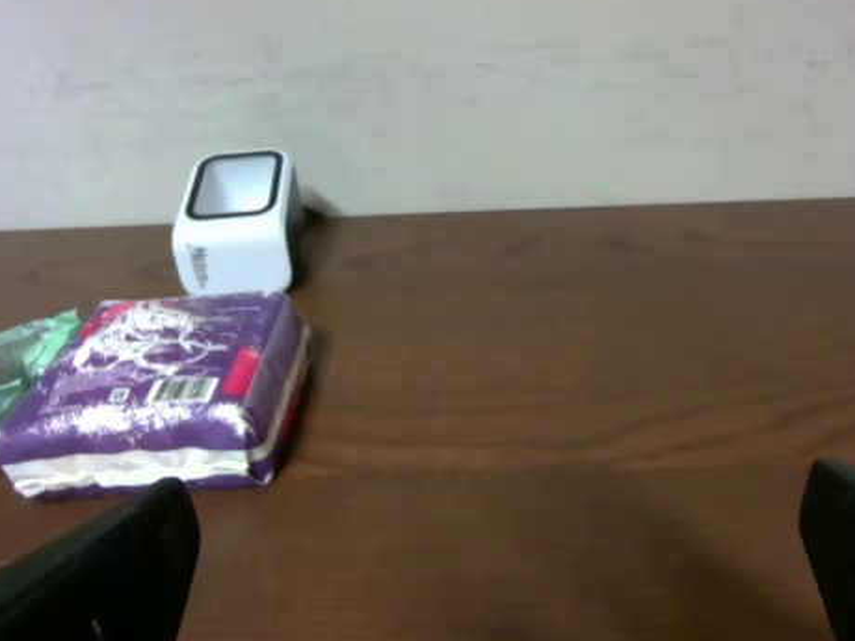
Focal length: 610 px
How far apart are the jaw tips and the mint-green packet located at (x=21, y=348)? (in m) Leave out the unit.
0.395

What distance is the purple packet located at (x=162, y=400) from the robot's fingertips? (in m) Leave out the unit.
0.256

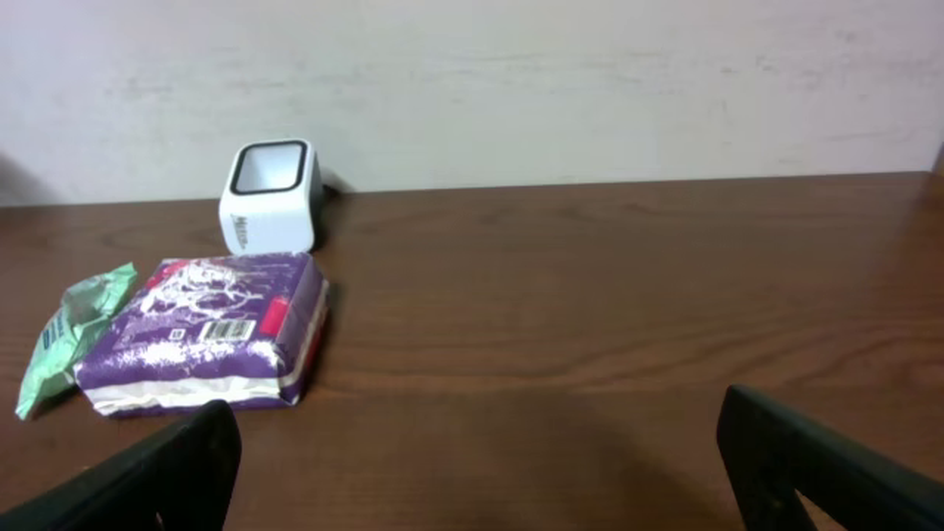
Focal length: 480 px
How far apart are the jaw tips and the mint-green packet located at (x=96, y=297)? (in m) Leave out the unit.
0.395

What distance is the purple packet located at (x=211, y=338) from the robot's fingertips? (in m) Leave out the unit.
0.256

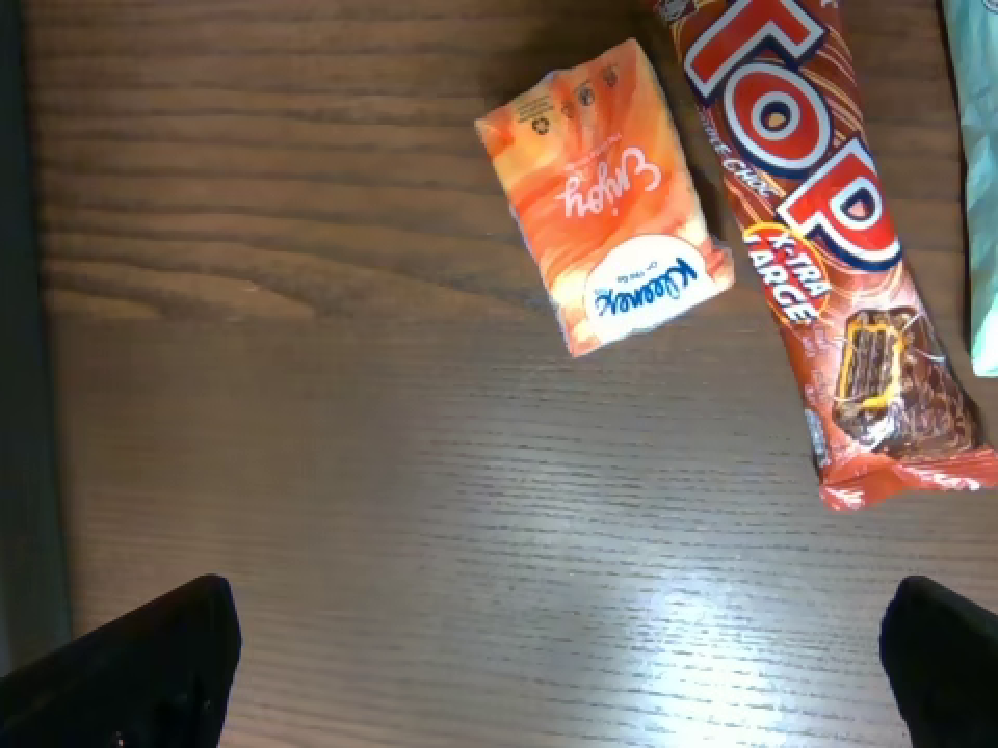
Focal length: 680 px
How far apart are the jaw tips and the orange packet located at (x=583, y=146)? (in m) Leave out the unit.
0.131

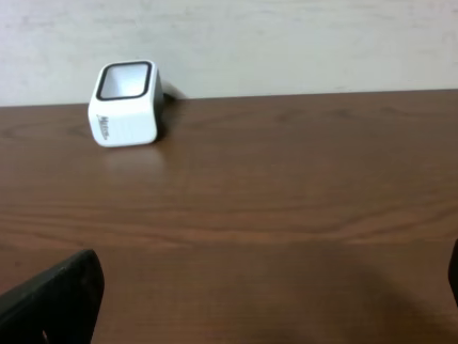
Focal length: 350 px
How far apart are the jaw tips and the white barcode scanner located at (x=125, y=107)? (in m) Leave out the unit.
0.423

